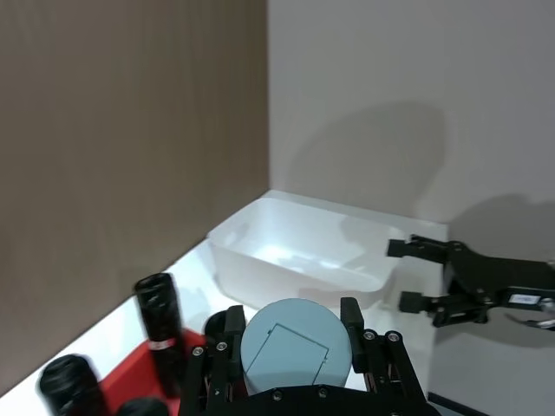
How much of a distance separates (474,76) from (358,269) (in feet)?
1.45

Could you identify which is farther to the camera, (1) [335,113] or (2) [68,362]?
(1) [335,113]

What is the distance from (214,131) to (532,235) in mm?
713

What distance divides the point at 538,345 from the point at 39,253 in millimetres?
1050

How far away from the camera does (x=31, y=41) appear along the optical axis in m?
0.39

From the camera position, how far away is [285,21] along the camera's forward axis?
797 millimetres

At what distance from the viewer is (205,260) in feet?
2.31

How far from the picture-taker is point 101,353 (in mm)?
513

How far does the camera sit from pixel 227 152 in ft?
2.58

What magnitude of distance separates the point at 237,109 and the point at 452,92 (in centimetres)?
45.9

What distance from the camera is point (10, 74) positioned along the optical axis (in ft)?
1.25

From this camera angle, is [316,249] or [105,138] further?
[316,249]

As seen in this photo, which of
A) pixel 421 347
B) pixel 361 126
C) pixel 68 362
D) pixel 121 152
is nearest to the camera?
pixel 68 362

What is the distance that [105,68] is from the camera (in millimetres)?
479

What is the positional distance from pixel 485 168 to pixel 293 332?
0.72 metres

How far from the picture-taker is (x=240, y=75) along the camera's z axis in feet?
2.52

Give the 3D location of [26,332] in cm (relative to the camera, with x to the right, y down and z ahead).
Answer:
(-33.9, 17.3, 45.4)

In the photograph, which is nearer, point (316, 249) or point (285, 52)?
point (316, 249)

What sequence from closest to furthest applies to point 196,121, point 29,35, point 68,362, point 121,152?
point 68,362, point 29,35, point 121,152, point 196,121

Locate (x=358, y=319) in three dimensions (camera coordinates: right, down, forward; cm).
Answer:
(3.8, 5.5, 16.3)

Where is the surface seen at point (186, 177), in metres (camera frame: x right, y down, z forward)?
(-0.185, -0.052, 0.680)

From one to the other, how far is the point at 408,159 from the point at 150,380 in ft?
2.19

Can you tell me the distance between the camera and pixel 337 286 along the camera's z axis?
458 millimetres
